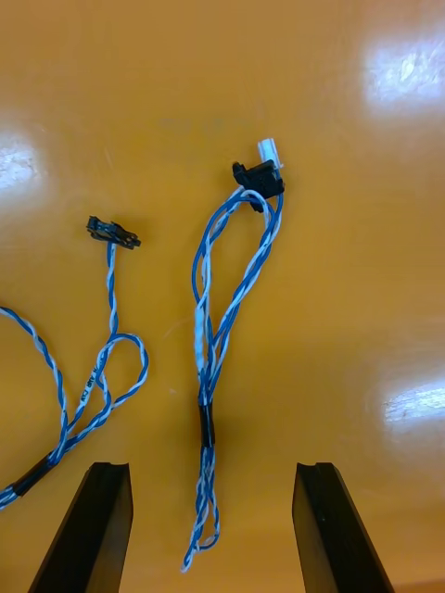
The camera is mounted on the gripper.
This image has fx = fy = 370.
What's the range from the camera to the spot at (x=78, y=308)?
4.6 inches
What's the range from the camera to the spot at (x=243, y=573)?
6.2 inches
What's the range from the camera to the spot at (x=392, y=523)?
5.9 inches
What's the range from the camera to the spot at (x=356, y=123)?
4.0 inches
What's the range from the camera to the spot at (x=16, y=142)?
3.9 inches
